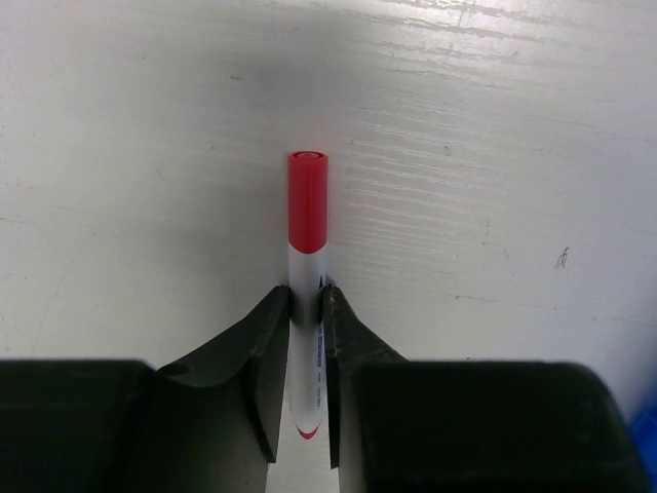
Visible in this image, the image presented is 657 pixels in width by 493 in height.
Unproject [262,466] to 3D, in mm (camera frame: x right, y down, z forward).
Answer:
(-13, 47, 87)

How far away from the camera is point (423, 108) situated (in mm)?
117

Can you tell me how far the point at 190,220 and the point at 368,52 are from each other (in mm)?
76

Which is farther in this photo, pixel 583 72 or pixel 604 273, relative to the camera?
pixel 604 273

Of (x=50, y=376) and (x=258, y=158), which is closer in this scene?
(x=50, y=376)

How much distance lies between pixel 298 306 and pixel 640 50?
4.97 inches

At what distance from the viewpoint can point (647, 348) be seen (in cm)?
16.0

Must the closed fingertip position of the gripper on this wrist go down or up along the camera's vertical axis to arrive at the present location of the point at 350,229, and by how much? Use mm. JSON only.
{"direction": "up", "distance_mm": 24}

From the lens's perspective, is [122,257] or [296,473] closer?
[122,257]

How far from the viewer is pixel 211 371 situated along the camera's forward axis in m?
0.072

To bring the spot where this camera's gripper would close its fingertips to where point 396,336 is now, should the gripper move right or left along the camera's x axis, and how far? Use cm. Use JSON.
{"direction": "right", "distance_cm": 3.5}

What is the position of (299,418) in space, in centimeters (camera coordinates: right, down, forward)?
(-0.9, 7.3, 17.4)

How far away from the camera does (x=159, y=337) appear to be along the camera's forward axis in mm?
160

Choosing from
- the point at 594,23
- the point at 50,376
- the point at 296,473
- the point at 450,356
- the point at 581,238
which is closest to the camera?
the point at 50,376

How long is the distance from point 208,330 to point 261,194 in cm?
6.1

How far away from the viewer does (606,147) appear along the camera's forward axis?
122 millimetres

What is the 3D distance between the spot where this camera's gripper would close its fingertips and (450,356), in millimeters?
65

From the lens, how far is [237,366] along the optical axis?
0.076 metres

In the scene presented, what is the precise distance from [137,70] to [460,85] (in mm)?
92

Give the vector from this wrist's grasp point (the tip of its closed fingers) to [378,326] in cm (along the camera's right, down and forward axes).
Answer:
(2.8, 1.2, 0.7)

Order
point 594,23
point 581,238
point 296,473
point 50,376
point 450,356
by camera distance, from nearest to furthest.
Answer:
1. point 50,376
2. point 594,23
3. point 581,238
4. point 450,356
5. point 296,473

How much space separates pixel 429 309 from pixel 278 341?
6.8cm

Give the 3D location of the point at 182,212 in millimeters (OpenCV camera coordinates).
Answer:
(-46, -13, 134)

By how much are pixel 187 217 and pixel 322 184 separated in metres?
0.048

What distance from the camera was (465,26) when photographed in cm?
10.7

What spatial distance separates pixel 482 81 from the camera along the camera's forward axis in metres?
0.114

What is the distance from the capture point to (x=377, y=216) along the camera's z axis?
0.134 meters
